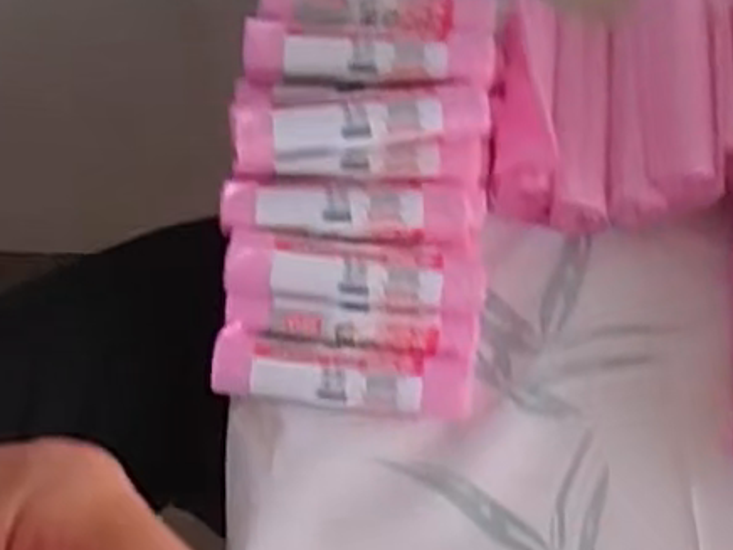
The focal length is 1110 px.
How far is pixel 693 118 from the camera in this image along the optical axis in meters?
0.545

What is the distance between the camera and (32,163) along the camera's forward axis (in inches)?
36.33

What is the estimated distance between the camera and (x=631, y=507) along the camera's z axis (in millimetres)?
505

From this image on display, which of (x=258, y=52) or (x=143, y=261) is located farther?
(x=143, y=261)

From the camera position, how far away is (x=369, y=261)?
1.668ft

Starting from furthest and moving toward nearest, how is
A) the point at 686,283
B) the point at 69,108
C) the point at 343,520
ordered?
1. the point at 69,108
2. the point at 686,283
3. the point at 343,520

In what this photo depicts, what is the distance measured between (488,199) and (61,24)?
1.304 feet

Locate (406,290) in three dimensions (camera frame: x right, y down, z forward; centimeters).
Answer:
(1.8, 0.7, 51.1)

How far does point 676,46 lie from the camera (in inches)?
22.18

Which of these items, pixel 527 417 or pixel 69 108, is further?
pixel 69 108

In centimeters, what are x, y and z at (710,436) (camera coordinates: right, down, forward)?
(15.8, 7.4, 51.7)

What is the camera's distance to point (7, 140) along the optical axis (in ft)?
2.965

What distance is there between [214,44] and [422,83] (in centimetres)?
30.6

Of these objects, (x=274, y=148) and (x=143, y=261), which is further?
(x=143, y=261)

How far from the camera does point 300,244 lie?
1.693ft

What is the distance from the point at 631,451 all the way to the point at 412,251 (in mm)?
137

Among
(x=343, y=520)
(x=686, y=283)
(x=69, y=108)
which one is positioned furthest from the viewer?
(x=69, y=108)

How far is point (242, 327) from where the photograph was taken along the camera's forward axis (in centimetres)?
52.1

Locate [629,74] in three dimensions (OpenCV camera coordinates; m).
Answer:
(0.133, -0.101, 0.569)

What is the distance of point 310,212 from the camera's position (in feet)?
1.707

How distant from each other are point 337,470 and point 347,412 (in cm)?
2.7

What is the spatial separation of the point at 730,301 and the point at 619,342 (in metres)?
0.058

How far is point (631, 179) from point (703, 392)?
0.107 metres
